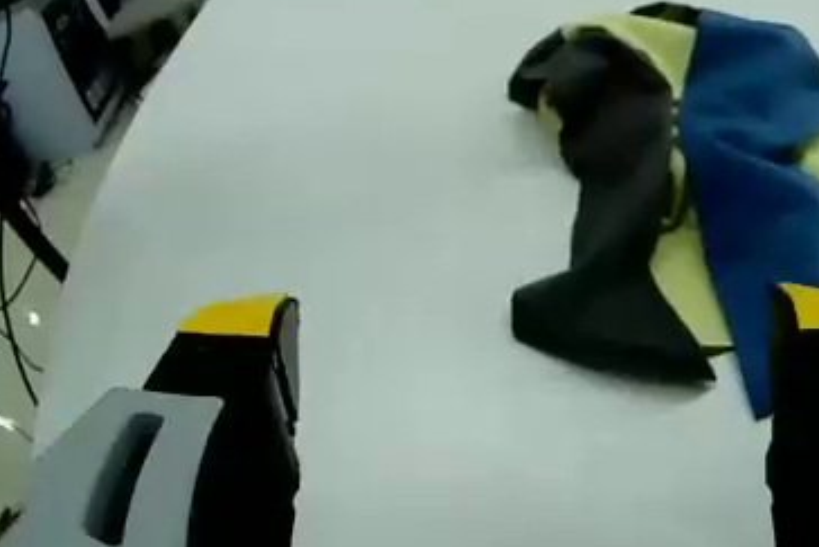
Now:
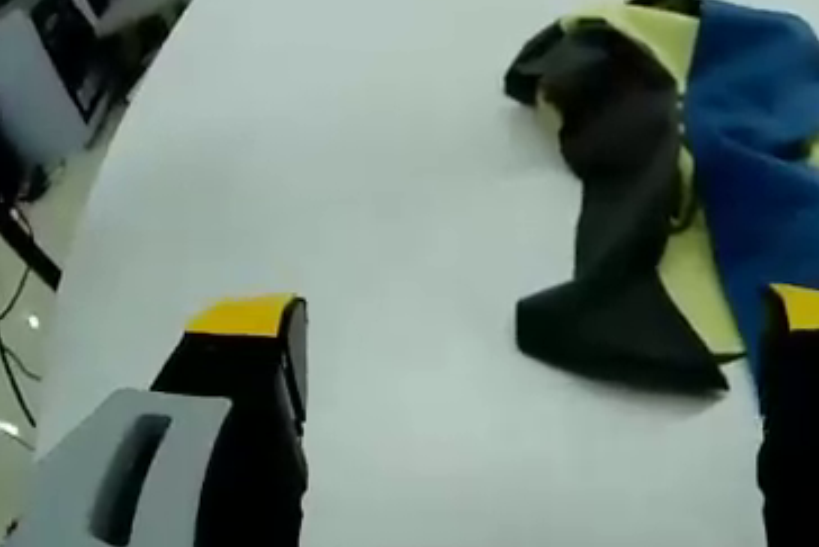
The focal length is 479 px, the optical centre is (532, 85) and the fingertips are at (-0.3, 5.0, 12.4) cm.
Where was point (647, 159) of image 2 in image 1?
[641, 161]
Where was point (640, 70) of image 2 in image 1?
[637, 77]
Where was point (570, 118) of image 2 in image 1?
[570, 121]
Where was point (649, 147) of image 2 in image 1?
[643, 149]
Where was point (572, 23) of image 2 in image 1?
[573, 31]
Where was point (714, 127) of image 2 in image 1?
[708, 131]
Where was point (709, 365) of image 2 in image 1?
[698, 357]
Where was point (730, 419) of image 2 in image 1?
[718, 411]
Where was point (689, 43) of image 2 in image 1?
[686, 52]
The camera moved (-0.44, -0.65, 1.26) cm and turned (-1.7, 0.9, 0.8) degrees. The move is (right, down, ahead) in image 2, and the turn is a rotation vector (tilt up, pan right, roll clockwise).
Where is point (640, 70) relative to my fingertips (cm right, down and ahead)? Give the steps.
In image 1: (637, 77)
Lens distortion: small
Without the rotation = (637, 77) rotated by (1.7, -0.9, -0.8) degrees = (629, 61)
Disparity in x = 629 - 640 = -11 px
Pixels from centre = 629 - 532 = 97 px
Depth = (focal length * move right - pixels from centre * move ahead) / disparity = (479 * (-0.44) - 97 * 1.26) / (-11) = (-210.76 - 122.22) / (-11) = -332.98 / (-11) = 30.3 cm
Right of the camera ≈ 7.0 cm
Down from the camera ≈ -0.9 cm
Offset = (right, down, depth) - fingertips = (7.0, -0.9, 30.3) - (-0.3, 5.0, 12.4) = (7.3, -5.9, 17.9) cm
If I closed now, would that point be between the fingertips? no
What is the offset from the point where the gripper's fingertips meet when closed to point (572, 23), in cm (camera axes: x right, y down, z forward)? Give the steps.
In image 1: (573, 31)
Lens distortion: small
Without the rotation = (573, 31) rotated by (1.7, -0.9, -0.8) degrees = (565, 16)
Disparity in x = 565 - 572 = -7 px, too small to triangulate
Depth by eye ≈ 32.6 cm
Right of the camera = (x - centre x) * depth / focal length = (572 - 532) * 32.6 / 479 = 2.7 cm
Down from the camera = (y - centre y) * depth / focal length = (23 - 85) * 32.6 / 479 = -4.2 cm
Offset = (right, down, depth) - fingertips = (2.7, -4.2, 32.6) - (-0.3, 5.0, 12.4) = (3.0, -9.2, 20.2) cm
If I closed now, would that point be between the fingertips? no
